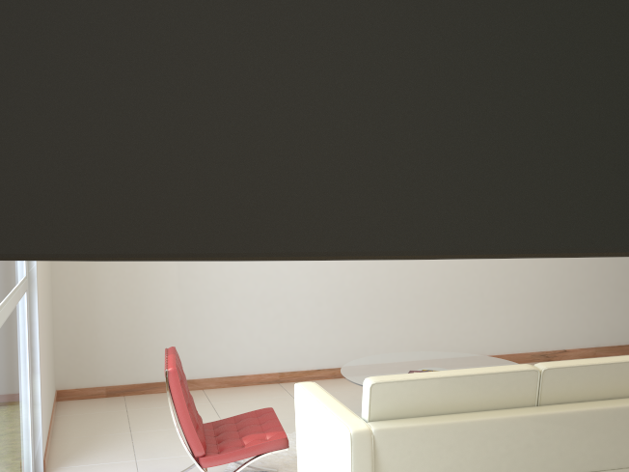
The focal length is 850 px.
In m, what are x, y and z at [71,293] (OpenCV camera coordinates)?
(-2.13, 0.51, 7.42)

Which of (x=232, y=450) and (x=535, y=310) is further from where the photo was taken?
(x=535, y=310)

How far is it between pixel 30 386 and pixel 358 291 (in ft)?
11.8

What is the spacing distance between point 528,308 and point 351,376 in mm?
2975

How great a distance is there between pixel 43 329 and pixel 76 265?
1579 millimetres

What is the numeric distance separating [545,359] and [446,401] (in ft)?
16.8

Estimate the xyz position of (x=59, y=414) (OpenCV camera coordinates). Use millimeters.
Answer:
(-2086, 1460, 6967)

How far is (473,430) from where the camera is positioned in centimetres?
374

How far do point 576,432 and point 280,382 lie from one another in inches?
171

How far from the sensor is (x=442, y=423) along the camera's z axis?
3.69 meters

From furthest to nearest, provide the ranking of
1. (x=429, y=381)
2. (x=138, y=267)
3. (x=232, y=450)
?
(x=138, y=267)
(x=232, y=450)
(x=429, y=381)

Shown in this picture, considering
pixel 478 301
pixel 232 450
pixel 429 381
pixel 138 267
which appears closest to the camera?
pixel 429 381

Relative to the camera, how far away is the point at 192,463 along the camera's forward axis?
5.62 m

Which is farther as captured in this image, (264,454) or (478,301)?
(478,301)

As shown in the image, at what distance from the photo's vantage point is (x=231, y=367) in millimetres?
7815

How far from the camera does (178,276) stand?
25.1 ft

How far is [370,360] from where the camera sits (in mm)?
6786

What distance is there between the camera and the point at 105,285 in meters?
7.50

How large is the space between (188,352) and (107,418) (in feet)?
3.64

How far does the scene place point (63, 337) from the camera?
24.3 feet

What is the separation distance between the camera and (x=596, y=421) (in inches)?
153

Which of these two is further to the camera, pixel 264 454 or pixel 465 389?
pixel 264 454

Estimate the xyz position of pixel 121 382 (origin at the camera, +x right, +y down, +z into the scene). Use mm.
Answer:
(-1713, 1297, 7564)
